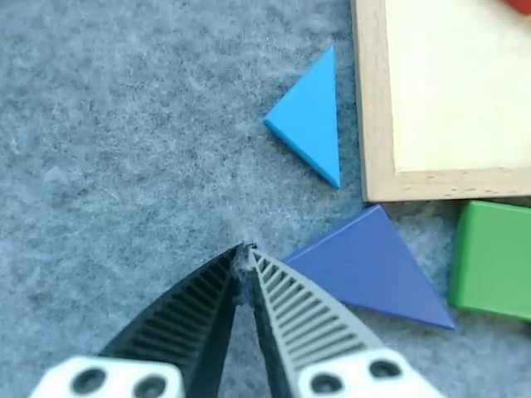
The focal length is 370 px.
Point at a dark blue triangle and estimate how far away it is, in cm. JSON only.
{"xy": [369, 265], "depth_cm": 11.4}
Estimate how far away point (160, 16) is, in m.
0.133
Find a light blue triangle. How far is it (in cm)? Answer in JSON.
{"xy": [311, 120], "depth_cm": 11.9}
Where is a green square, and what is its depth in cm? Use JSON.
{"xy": [494, 259], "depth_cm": 11.4}
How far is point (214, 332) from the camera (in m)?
0.094
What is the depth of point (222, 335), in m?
0.104
